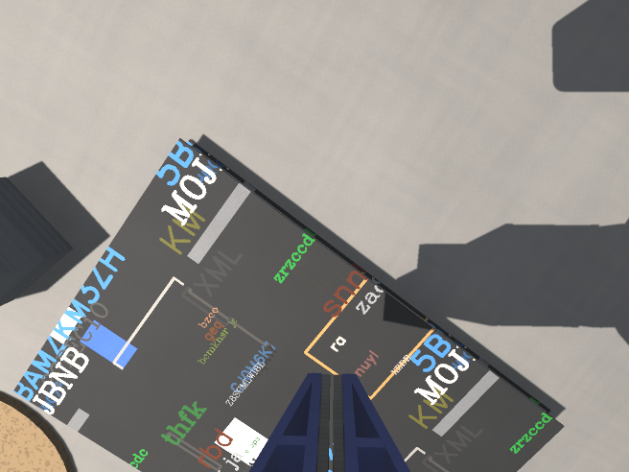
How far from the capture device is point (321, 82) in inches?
5.74

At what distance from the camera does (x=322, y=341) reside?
6.16 inches

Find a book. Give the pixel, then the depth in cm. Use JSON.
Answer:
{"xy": [246, 336], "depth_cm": 15.7}

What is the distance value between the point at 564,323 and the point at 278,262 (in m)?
0.125

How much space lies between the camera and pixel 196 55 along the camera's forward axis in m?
0.146

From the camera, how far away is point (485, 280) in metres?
0.160

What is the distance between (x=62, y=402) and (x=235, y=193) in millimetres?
121

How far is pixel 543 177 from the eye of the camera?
150mm

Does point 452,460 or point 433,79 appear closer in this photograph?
point 433,79

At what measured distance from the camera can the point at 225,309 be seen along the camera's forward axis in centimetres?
15.5

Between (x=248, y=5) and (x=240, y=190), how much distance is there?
0.224ft

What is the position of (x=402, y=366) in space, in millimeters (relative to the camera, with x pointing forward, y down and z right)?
(157, 54, 36)

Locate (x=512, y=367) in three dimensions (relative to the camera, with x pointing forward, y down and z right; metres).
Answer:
(0.168, 0.059, 0.088)

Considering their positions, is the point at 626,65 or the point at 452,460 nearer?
the point at 626,65

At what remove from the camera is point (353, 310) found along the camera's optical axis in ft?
0.502

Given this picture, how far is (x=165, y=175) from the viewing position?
0.145 m

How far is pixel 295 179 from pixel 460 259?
0.076 metres
